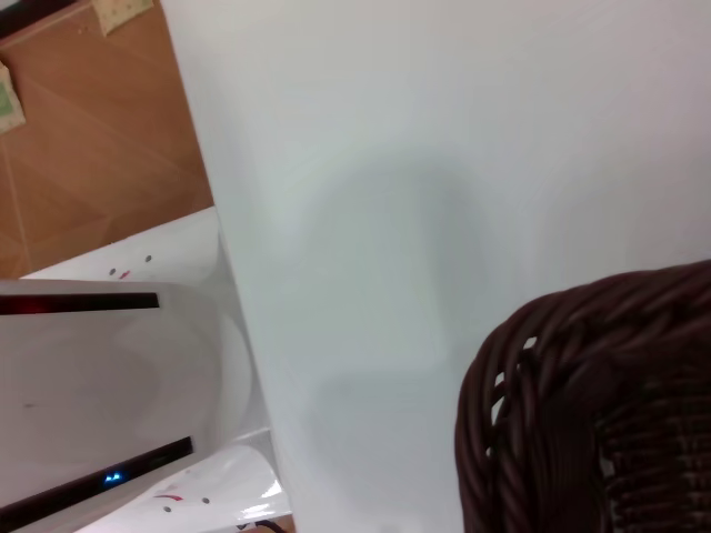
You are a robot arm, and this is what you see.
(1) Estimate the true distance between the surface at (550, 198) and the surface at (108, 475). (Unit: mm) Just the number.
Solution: 439
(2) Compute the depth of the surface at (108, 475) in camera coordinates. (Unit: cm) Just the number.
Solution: 53.4
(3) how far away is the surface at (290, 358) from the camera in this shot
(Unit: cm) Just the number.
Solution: 27.2
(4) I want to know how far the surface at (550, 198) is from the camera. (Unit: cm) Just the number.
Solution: 24.2
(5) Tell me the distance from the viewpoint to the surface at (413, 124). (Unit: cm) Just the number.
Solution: 25.8
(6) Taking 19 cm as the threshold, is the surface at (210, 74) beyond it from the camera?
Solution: Yes.
